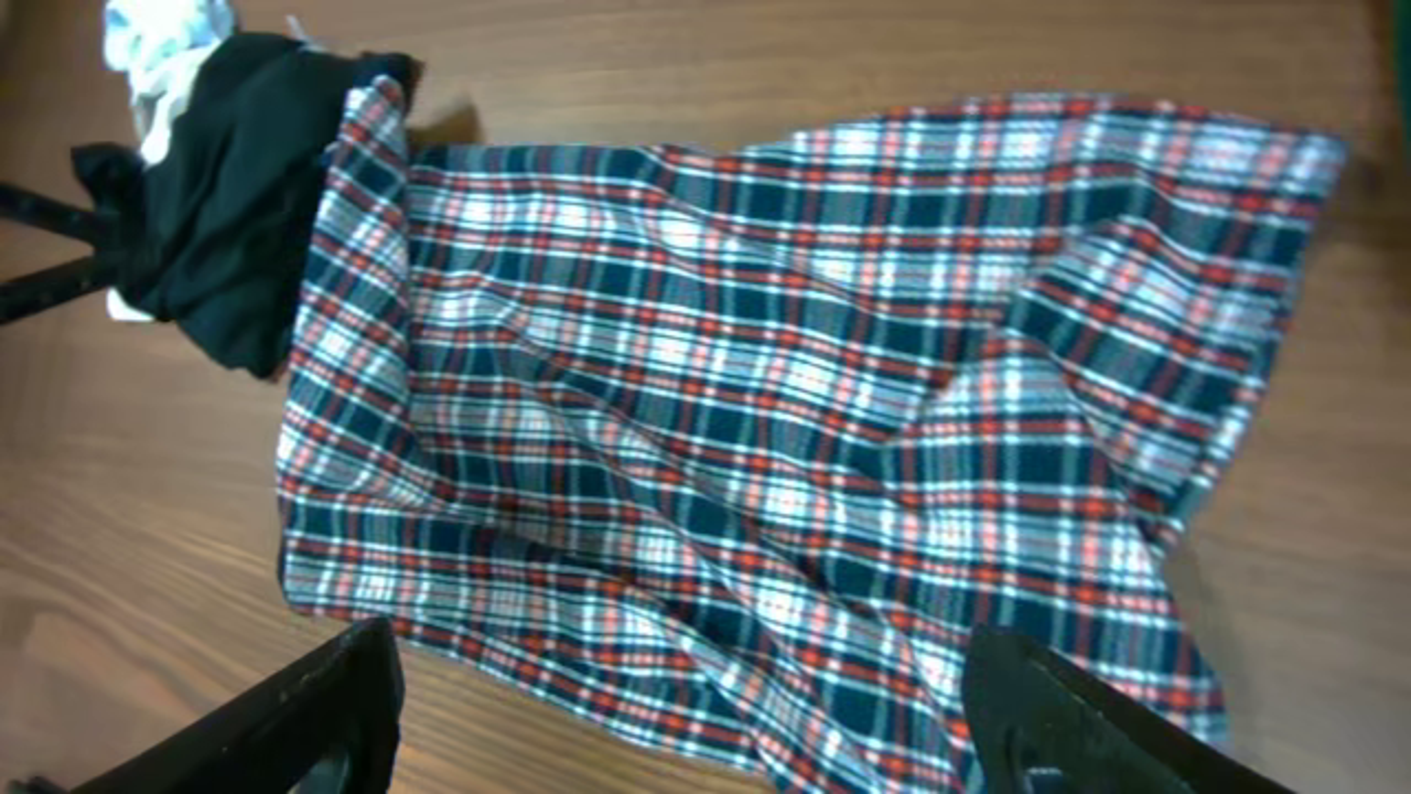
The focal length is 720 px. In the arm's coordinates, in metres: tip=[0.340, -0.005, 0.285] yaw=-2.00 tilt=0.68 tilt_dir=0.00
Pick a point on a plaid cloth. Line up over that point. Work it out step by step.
Plaid cloth: pixel (761, 411)
Spot straight below the gripper: (880, 563)
Offset right in the image ≈ -0.063 m
Offset up in the image ≈ 0.082 m
Image right, in the arm's axes = (cos(yaw), sin(yaw)) = (cos(-2.00), sin(-2.00)) = (-0.416, -0.909)
Image up, in the arm's axes = (-sin(yaw), cos(yaw)) = (0.909, -0.416)
Move = offset right × image right + offset up × image up = -0.063 × (-0.416, -0.909) + 0.082 × (0.909, -0.416) = (0.101, 0.023) m
Target = tip + move = (0.340, -0.005) + (0.101, 0.023) = (0.441, 0.018) m
Distance to move = √(0.101² + 0.023²) = 0.104 m
Lined up to begin with (within 0.02 m)? 0.104 ≥ 0.02, so no
